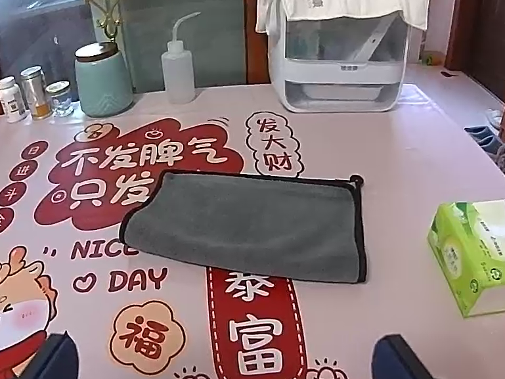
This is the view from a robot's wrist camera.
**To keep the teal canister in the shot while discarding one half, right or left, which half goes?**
right

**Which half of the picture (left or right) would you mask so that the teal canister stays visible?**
right

